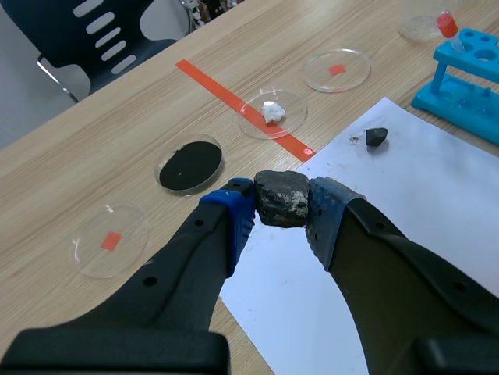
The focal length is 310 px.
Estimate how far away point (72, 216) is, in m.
0.371
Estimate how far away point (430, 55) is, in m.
0.399
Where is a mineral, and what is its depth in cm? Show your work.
Location: (282, 195)
Edge pixels: (281, 172), (281, 226)
Size in pixels = 226 - 172 = 54 px
Real size ≈ 2.6 cm
Distance from the camera = focal length · real size / size in pixels = 310 · 2.6 / 54 = 14.9 cm
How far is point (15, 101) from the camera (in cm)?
99.2
